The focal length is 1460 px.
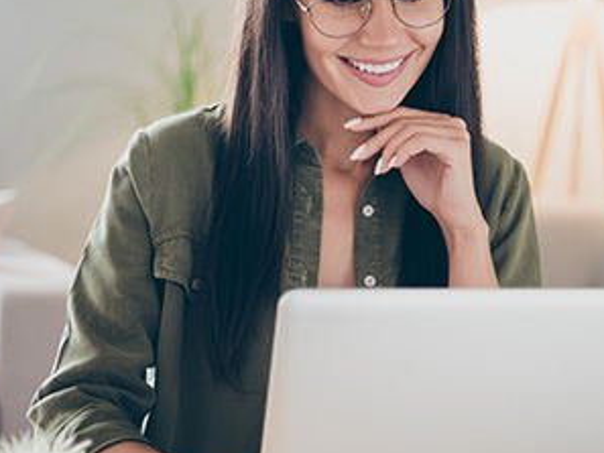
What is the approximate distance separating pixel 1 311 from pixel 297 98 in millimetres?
1407

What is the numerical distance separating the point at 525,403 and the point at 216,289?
58cm

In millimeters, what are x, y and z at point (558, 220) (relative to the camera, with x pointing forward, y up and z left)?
(2384, 10, -421)

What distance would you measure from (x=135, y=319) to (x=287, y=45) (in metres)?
0.36

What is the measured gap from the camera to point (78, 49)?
147 inches

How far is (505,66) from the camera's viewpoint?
13.5 ft

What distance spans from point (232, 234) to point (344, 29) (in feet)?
0.80

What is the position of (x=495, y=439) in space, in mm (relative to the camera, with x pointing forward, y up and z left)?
(999, -147, -133)

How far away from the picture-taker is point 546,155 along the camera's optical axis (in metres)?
4.08

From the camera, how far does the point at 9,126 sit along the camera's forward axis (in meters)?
3.71

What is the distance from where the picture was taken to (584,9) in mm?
3838

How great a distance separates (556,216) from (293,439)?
150cm

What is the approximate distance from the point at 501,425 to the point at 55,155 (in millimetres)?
2862

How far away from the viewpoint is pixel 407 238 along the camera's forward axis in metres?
1.64

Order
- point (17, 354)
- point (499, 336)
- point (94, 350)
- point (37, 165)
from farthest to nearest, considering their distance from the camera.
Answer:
point (37, 165) → point (17, 354) → point (94, 350) → point (499, 336)

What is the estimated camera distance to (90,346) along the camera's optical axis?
1436 mm

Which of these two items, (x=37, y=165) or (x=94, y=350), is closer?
(x=94, y=350)

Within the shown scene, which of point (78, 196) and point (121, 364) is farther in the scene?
point (78, 196)

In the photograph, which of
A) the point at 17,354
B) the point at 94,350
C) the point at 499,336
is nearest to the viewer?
the point at 499,336

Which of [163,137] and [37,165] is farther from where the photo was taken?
[37,165]

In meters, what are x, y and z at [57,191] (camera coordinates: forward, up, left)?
(3.75, 0.09, 0.62)

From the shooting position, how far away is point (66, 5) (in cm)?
372

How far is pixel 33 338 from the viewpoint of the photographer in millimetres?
2892
